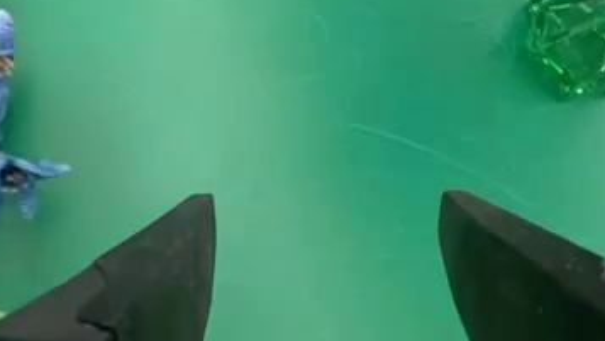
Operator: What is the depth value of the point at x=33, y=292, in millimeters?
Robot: 201 millimeters, roughly.
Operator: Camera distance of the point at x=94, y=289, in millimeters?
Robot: The depth is 67 millimeters.
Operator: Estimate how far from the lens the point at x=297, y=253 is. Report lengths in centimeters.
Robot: It's roughly 24 centimeters from the lens.
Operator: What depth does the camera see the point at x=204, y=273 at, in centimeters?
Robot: I'd say 9 centimeters.
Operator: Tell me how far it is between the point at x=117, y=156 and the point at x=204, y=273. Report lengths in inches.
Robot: Somewhere around 6 inches.
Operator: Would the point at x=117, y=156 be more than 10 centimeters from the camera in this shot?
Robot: yes
